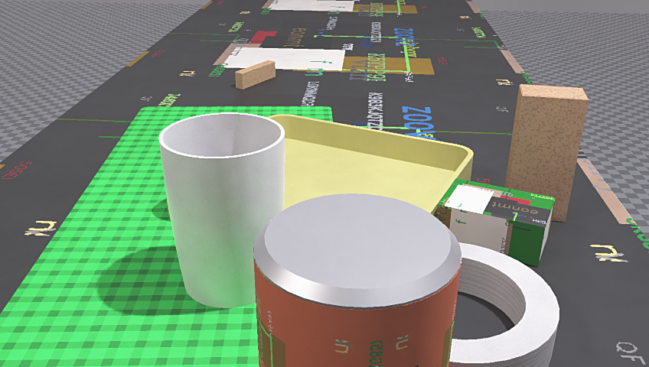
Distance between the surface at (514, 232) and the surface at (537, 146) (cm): 7.2
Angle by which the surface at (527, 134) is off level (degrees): 90
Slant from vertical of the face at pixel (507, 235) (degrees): 0
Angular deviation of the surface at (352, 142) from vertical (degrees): 0
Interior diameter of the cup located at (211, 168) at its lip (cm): 6.5
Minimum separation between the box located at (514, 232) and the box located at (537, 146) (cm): 1.4
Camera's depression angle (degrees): 26
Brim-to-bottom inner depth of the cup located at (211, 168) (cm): 9.1
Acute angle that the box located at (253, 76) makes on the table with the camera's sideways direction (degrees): 57
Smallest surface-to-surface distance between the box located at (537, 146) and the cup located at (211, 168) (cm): 17.2
